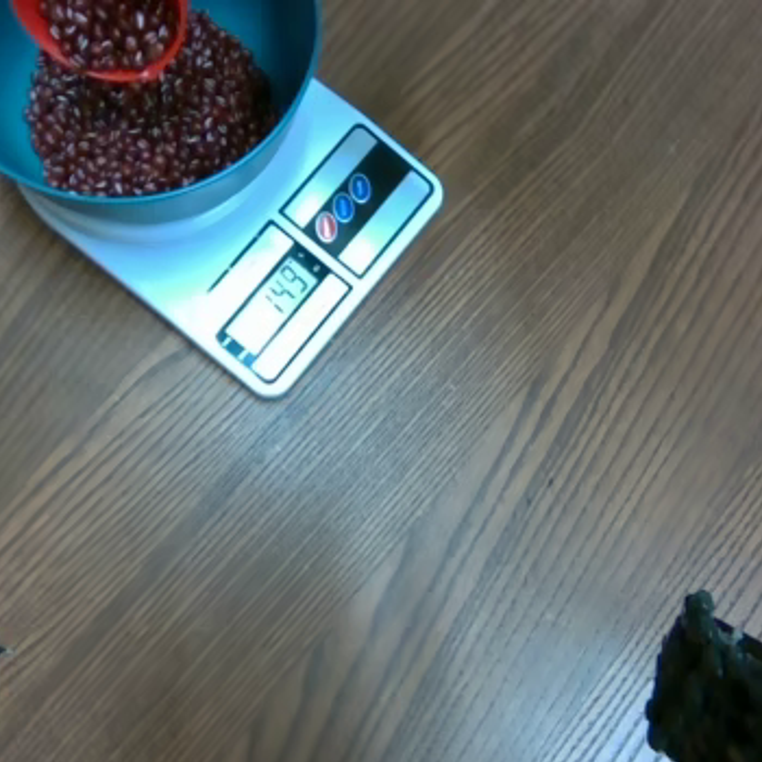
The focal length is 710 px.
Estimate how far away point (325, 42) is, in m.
0.414
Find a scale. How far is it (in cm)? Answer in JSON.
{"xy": [255, 273], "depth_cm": 36.4}
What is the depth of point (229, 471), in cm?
36.5
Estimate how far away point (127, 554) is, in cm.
35.5
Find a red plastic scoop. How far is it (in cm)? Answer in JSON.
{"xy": [77, 31], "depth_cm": 26.8}
